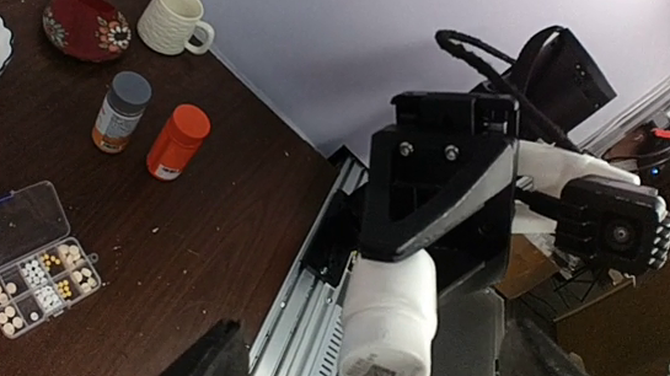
Q1. Pulled directly away from the camera, would the grey cap near (129,92) lead the way ahead of the white bottle near (389,317)? Format: JSON
A1. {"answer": "yes"}

Q2. If the white bottle near (389,317) were spun around to face directly away from the red lid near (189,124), which side of the picture would it be facing, left or right? Format: JSON
A2. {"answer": "right"}

Q3. If the image is split into two equal columns numbered 0 and 1 from the left, which holds the grey cap near (129,92), column 0 or column 1? Format: JSON
A3. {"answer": "column 0"}

Q4. From the camera's view, is it untrue that the red lid is not to the left of the white bottle near (389,317)? Format: JSON
A4. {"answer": "yes"}

Q5. Reading the photo row by row from the top, which of the white bottle near (389,317) or the grey cap near (129,92) would you reach first? Format: JSON
A5. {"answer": "the grey cap"}

Q6. Advising a photographer using on-camera flash on two matching objects: which risks being underexposed, the red lid or the white bottle near (389,317)? Format: JSON
A6. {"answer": "the red lid"}

